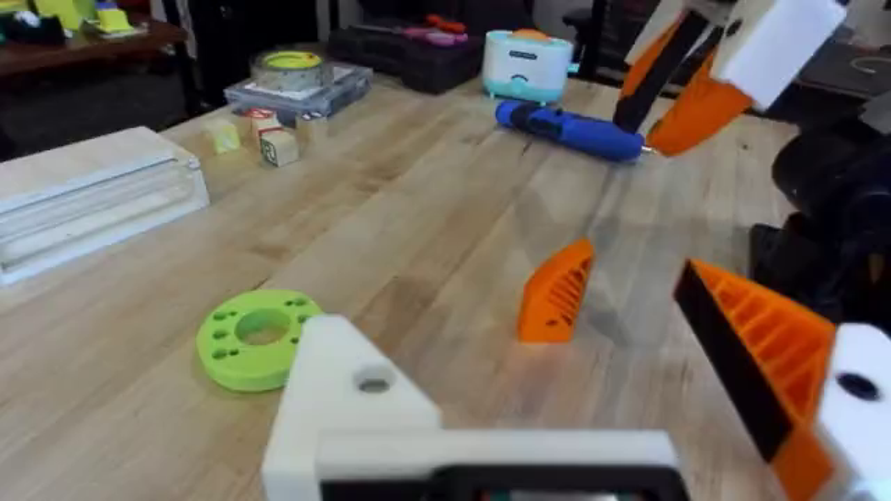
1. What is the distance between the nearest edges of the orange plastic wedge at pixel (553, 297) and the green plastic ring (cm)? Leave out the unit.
15
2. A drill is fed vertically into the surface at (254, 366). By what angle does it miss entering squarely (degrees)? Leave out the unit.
8
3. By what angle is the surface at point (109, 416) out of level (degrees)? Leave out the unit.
0
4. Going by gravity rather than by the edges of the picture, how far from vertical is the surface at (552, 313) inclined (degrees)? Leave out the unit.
0
